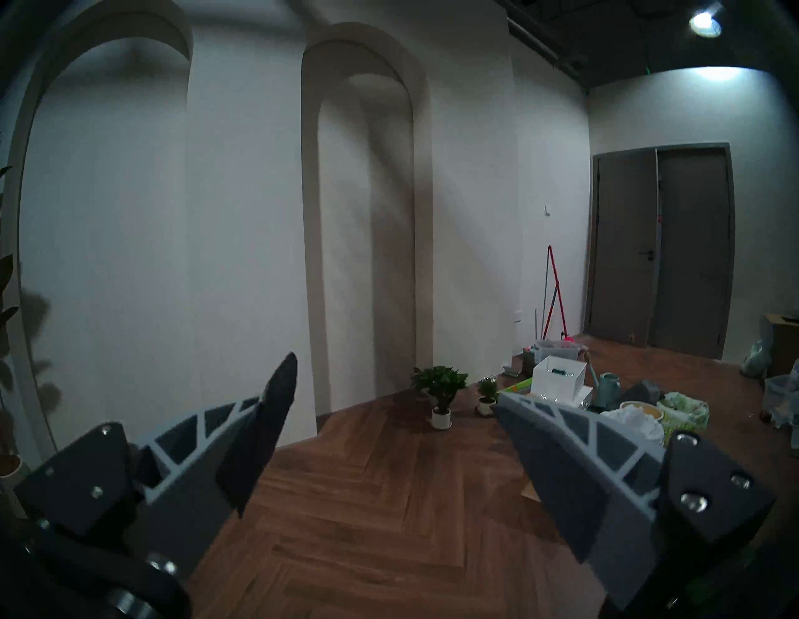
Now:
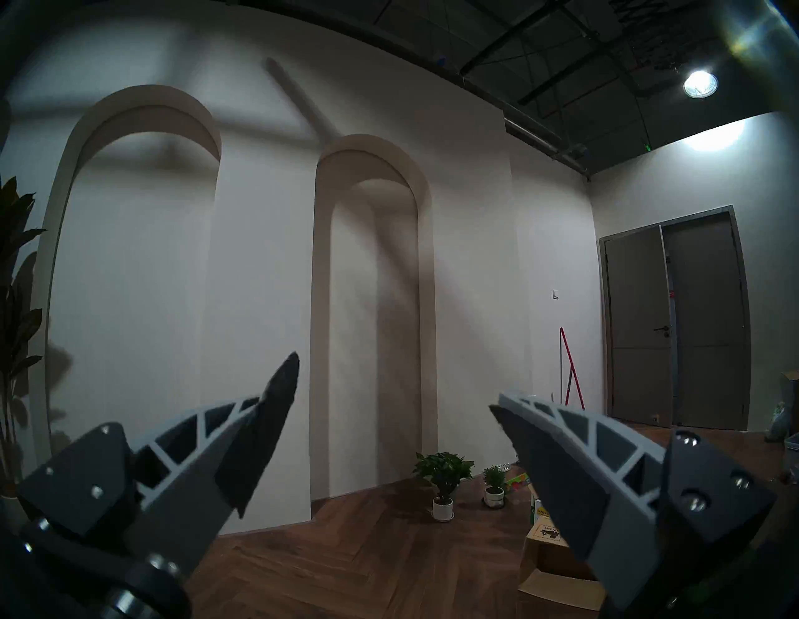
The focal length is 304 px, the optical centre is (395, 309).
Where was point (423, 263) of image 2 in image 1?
[419, 173]
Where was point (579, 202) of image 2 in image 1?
[577, 115]
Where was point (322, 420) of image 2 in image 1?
[321, 339]
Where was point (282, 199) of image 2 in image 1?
[264, 97]
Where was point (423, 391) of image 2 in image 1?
[417, 308]
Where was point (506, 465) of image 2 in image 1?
[495, 375]
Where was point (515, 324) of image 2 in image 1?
[509, 240]
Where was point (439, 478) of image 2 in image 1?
[438, 391]
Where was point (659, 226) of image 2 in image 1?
[655, 150]
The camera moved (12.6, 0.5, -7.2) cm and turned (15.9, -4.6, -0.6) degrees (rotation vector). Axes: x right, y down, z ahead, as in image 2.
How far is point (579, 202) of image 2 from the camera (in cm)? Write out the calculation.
Same point in image 1: (577, 115)
Lens distortion: too large to triangulate
Depth by eye ≈ 348.3 cm
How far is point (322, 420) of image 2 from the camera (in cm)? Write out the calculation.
Same point in image 1: (321, 339)
Lens distortion: small
Corrected for the turn = (321, 339) rotated by (-15.9, 4.6, 0.6) degrees = (342, 427)
Disparity in x = 342 - 322 = 20 px
Pixels from centre = 342 - 395 = -53 px
Depth = (focal length * move right - pixels from centre * move ahead) / disparity = (304 * 12.6 - (-53) * (-7.2)) / 20 = (3830.4 - 381.6) / 20 = 3448.8 / 20 = 172.4 cm
